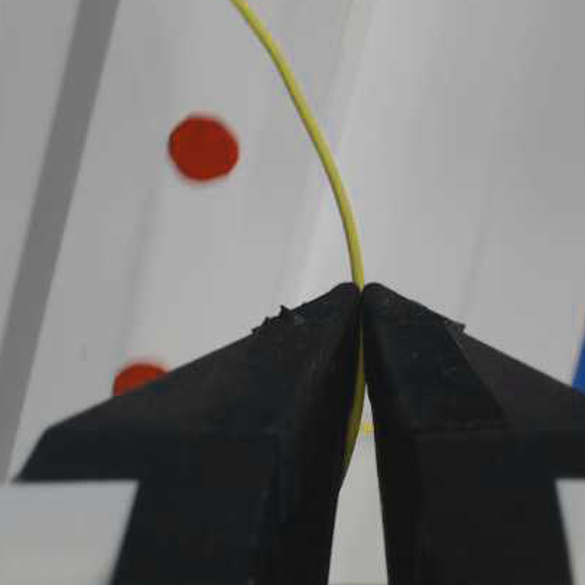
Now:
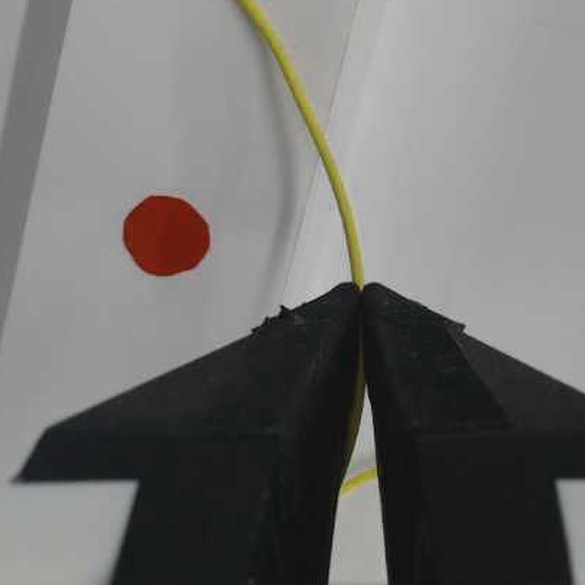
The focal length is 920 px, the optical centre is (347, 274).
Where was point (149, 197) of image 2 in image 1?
[189, 114]
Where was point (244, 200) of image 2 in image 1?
[267, 119]
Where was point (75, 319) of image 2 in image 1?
[125, 217]
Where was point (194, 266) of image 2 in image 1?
[227, 172]
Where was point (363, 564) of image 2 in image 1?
[361, 457]
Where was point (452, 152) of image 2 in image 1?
[439, 98]
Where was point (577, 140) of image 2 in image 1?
[545, 91]
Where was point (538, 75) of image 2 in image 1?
[511, 35]
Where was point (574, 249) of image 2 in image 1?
[543, 183]
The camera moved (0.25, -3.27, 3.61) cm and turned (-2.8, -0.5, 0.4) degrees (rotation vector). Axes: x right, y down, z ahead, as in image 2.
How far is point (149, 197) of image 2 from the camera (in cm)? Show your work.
Same point in image 1: (189, 114)
Lens distortion: small
Corrected for the turn = (189, 114) rotated by (2.8, 0.5, -0.4) degrees = (194, 69)
Parallax in y = 69 - 197 = -128 px
Pixels from centre = 69 - 274 = -205 px
Depth = (focal length * move down - pixels from centre * move ahead) / parallax = (920 * (-3.27) - (-205) * 3.61) / (-128) = (-3008.4 - (-740.05)) / (-128) = -2268.35 / (-128) = 17.7 cm
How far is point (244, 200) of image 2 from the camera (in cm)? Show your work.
Same point in image 1: (267, 119)
Lens distortion: small
Corrected for the turn = (267, 119) rotated by (2.8, 0.5, -0.4) degrees = (273, 73)
Parallax in y = 73 - 200 = -127 px
Pixels from centre = 73 - 274 = -201 px
Depth = (focal length * move down - pixels from centre * move ahead) / parallax = (920 * (-3.27) - (-201) * 3.61) / (-127) = (-3008.4 - (-725.61)) / (-127) = -2282.79 / (-127) = 18.0 cm
